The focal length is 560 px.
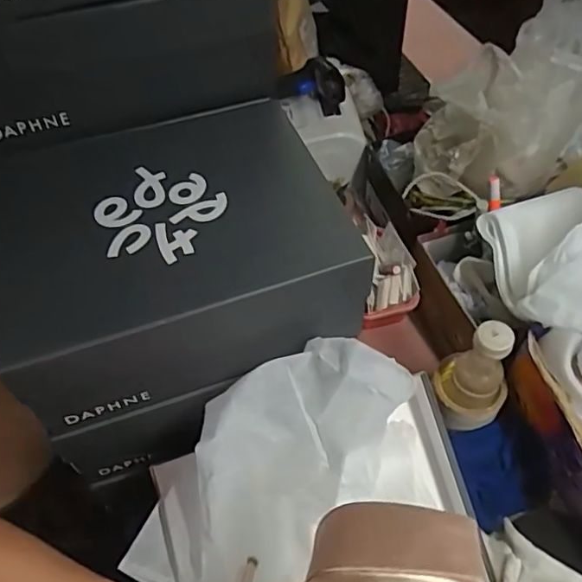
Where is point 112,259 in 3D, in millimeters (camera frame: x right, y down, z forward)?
(-146, -25, 459)

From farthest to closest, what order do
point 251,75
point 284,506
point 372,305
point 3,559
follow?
point 372,305, point 251,75, point 284,506, point 3,559

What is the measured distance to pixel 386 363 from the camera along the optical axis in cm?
48.7

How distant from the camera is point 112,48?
0.52 m

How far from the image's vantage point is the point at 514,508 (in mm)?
643

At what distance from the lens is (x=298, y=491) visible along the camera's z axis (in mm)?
505

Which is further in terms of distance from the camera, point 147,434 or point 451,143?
point 451,143

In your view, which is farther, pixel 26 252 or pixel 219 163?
pixel 219 163

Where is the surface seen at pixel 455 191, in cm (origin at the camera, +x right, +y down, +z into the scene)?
(25.5, -15.4, 88.0)

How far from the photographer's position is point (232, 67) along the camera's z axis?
0.56 m

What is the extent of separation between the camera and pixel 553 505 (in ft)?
2.11

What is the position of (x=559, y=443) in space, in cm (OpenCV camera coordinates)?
(31.4, 17.8, 64.3)

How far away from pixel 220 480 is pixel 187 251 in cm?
20.4

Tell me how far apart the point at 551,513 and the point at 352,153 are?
60.1 cm

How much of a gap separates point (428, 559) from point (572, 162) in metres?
0.75

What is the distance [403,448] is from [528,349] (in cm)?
18.2

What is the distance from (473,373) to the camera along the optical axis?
65.1 cm

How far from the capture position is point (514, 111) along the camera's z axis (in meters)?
0.77

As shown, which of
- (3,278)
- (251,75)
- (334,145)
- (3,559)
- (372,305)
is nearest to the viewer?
(3,559)

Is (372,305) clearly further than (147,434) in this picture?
Yes

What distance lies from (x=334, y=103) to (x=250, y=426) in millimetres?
644

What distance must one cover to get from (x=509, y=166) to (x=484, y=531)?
49.4cm

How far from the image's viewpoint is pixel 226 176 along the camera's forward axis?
51.4cm
